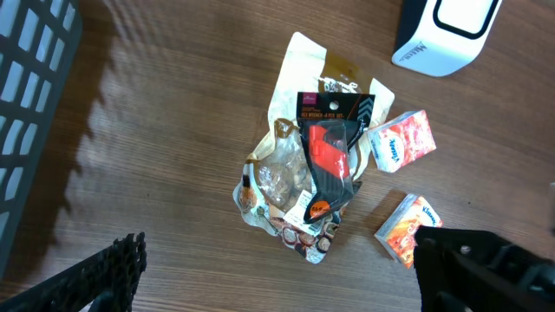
(1) How far apart, point to point, are point (315, 112) and point (243, 47)?
A) 0.11 m
B) 0.21 m
Solution: A
(2) Who's farther from the camera here, point (189, 100) or point (384, 16)?
A) point (384, 16)
B) point (189, 100)
Solution: A
(3) Camera-wise, point (315, 112) or point (397, 99), which is closer?
A) point (397, 99)
B) point (315, 112)
Solution: B
(4) Tell me the distance between the camera and point (179, 74).
A) 0.54 m
B) 0.30 m
Solution: B
(5) Is point (243, 47) nearer than 0.2 m to the camera or not?
A) Yes
B) No
Solution: B
(6) Let me know whether point (62, 85) is farther from the camera than 0.1 m.
A) Yes
B) No
Solution: A
(7) Roughly how far is point (384, 16) from point (62, 85) in the actual scene?
A) 0.08 m
B) 0.38 m
C) 0.18 m
Solution: B
